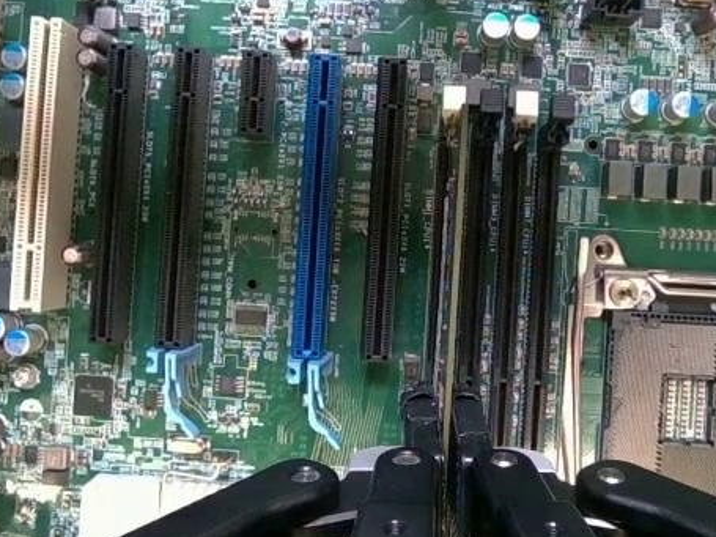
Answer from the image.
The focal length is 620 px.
- From this vantage point, how far off is the bare processor socket at (683,396) (mm)?
= 184
- From this vantage point, how far off is the ram at (453,246) (mm)?
= 183
- From this vantage point, how far off is pixel (612,325) (mm)?
= 185
